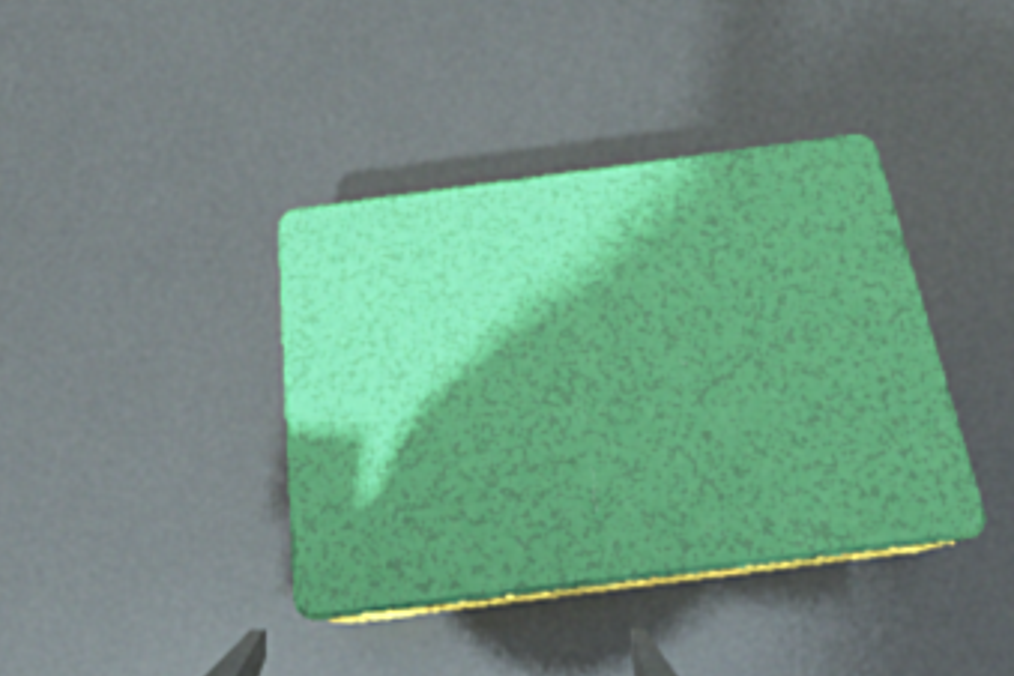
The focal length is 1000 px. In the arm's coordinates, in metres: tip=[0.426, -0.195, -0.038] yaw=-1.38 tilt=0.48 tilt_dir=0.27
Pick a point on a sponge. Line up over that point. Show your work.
Sponge: pixel (611, 384)
Where the gripper would land: (462, 642)
Gap right in the image ≈ 0.028 m
Gap up in the image ≈ 0.040 m
Image right, in the arm's axes = (cos(yaw), sin(yaw)) = (cos(-1.38), sin(-1.38)) = (0.190, -0.982)
Image up, in the arm's axes = (-sin(yaw), cos(yaw)) = (0.982, 0.190)
Move = gap right × image right + gap up × image up = 0.028 × (0.190, -0.982) + 0.040 × (0.982, 0.190) = (0.045, -0.020) m
Target = tip + move = (0.426, -0.195) + (0.045, -0.020) = (0.471, -0.215) m
Length of the move = √(0.045² + (-0.020)²) = 0.049 m
Lined up before moving (within 0.02 m)? 0.049 ≥ 0.02, so no
